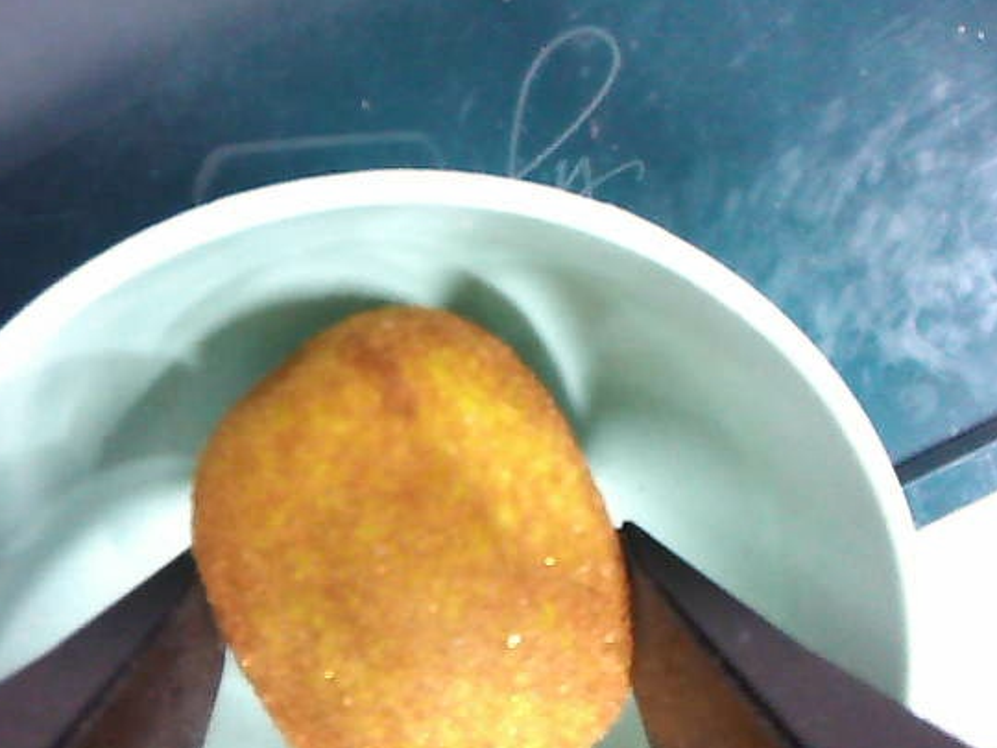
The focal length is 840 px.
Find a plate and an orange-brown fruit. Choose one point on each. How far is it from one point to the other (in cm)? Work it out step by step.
Plate: at (709, 440), depth: about 11.0 cm
Orange-brown fruit: at (414, 551), depth: about 9.7 cm
Offset in the image plane: about 4.0 cm
Depth offset = 11.0 - 9.7 = 1.3 cm
Distance = sqrt(offset in the image plane^2 + depth offset^2) = sqrt(4.0^2 + 1.3^2) = 4.2 cm
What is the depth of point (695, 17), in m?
0.14
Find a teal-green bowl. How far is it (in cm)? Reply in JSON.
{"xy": [746, 385], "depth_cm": 9.8}
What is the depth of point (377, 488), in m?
0.10
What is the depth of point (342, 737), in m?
0.10
